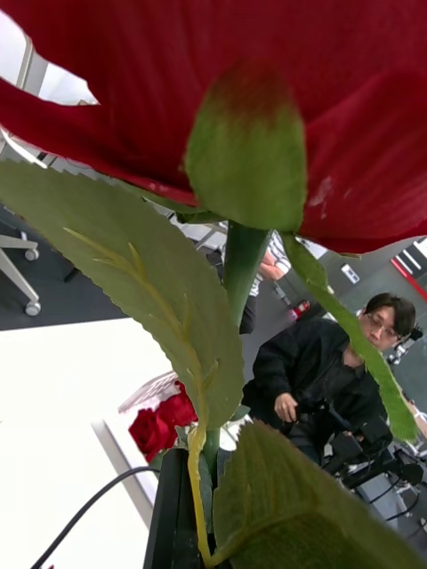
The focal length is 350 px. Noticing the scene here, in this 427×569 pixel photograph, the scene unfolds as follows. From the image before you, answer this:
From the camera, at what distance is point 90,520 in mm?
478

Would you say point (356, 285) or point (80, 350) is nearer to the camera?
point (80, 350)

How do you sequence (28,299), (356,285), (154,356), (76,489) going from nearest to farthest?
(76,489), (154,356), (28,299), (356,285)

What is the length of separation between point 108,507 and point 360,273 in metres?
5.576

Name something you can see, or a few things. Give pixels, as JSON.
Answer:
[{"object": "red flower", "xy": [239, 259]}]

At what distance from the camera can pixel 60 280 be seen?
195.6cm

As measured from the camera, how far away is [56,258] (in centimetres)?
206.0

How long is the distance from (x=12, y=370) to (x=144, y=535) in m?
0.324

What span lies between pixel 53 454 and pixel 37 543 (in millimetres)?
110

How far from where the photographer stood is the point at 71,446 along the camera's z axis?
1.739ft

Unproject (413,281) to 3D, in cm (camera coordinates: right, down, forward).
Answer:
(300.5, -5.0, 516.2)

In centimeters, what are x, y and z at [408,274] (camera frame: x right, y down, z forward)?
(297.1, -15.8, 522.1)

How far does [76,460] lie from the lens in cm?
52.1

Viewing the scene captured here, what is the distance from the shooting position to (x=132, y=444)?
1.859 feet

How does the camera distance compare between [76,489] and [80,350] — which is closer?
[76,489]

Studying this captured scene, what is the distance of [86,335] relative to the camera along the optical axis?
72.0 cm

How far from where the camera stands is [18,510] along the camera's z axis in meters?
0.422

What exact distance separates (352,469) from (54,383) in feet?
2.476
